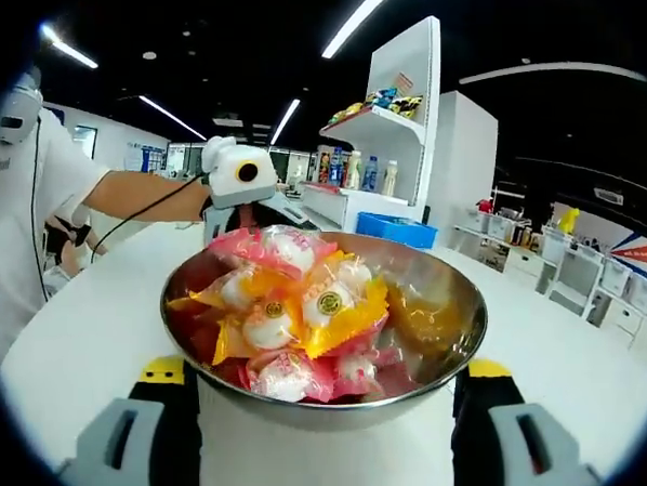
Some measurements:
farthest of the surface at (x=288, y=105) and the surface at (x=169, y=264): The surface at (x=288, y=105).
depth of the surface at (x=350, y=171): 96.5 centimeters.
distance from the surface at (x=236, y=191) to the surface at (x=236, y=306): 14.7 centimeters.
